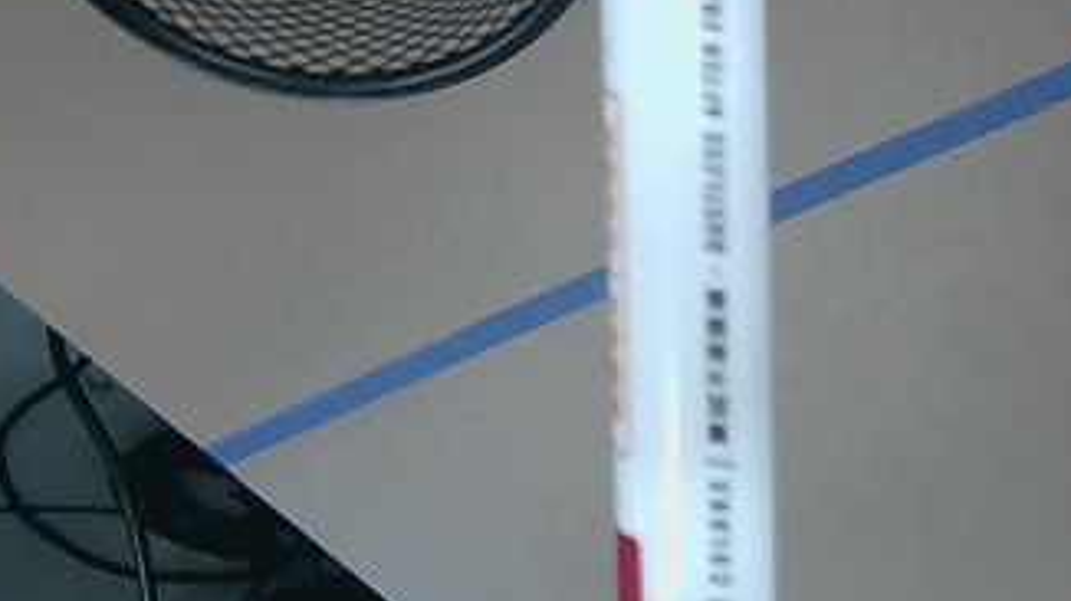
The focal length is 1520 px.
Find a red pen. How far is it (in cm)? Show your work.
Pixel: (688, 267)
Opposite edges: (613, 303), (771, 301)
Apparent size = √((771 − 613)² + (303 − 301)²) = 158 px
Physical size ≈ 1.3 cm
Distance = focal length × physical size ÷ apparent size = 1520 × 1.3 ÷ 158 = 12.5 cm
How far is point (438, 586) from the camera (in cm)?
50.0
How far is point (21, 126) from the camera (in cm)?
38.2
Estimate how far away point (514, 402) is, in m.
0.441
